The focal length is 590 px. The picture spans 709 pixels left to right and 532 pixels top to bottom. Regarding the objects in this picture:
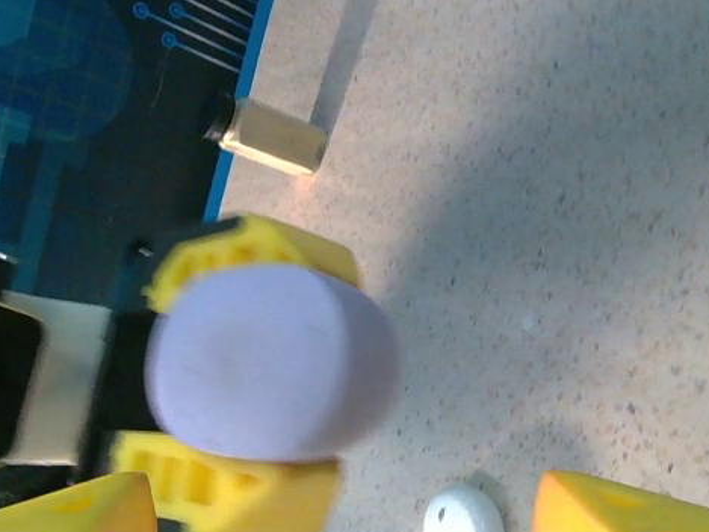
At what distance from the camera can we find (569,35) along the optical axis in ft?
1.153

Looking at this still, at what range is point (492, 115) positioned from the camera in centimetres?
38.6

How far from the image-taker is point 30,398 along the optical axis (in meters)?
0.159

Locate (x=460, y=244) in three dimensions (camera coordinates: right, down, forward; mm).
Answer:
(67, -14, 382)

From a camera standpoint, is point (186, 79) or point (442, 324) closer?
point (442, 324)

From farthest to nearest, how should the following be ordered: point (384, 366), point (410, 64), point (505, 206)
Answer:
1. point (410, 64)
2. point (505, 206)
3. point (384, 366)

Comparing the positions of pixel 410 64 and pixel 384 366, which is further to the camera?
pixel 410 64

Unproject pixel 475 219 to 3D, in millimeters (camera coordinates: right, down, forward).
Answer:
(76, -29, 376)

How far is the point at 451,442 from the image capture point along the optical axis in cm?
35.2

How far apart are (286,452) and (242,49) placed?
735 millimetres

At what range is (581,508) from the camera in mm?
77

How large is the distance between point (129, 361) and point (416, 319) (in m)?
0.245

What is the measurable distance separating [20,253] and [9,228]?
0.093 ft

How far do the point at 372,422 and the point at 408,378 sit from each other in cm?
27.9

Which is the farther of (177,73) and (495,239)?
(177,73)

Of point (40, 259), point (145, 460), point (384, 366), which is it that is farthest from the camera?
point (40, 259)

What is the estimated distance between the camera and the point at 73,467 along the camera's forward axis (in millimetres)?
181

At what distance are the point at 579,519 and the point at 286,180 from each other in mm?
528

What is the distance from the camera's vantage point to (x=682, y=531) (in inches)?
2.78

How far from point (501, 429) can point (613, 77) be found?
20.0 cm

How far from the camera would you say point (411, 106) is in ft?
1.483

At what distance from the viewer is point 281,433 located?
11.1cm

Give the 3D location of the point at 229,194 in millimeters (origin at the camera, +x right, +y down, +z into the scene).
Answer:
(-146, -83, 686)
